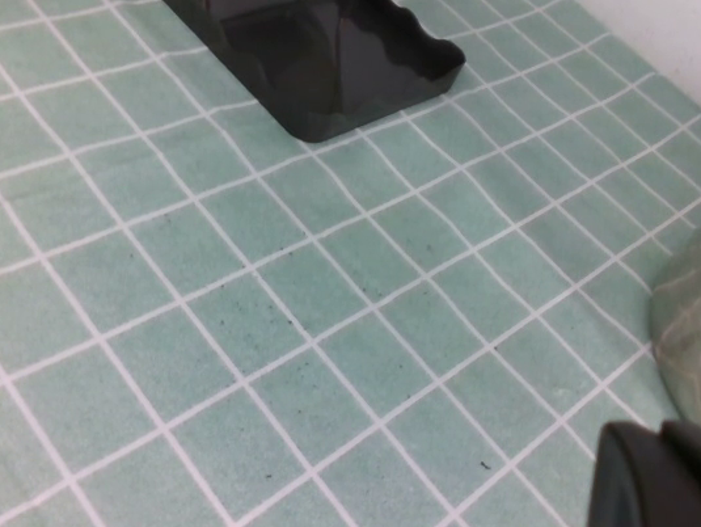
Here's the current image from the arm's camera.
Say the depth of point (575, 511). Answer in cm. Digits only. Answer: 36.1
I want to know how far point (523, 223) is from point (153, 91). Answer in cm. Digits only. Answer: 22.7
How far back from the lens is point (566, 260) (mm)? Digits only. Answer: 468
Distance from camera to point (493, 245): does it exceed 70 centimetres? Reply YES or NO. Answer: NO.
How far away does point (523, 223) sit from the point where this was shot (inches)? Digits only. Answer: 18.8
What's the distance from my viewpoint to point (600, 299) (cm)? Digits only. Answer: 45.5
